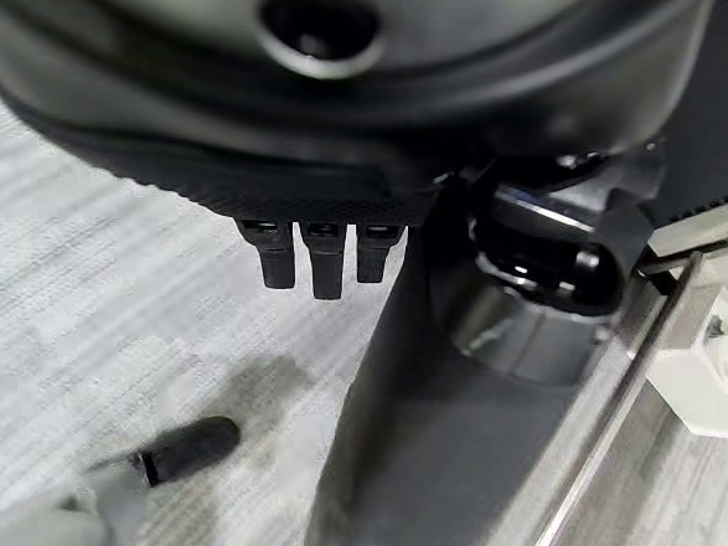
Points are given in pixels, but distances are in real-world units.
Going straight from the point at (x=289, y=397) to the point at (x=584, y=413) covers 521 mm.
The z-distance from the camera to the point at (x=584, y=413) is 651 mm.
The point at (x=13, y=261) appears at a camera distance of 561 mm.
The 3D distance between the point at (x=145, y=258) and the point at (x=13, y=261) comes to 171 mm.
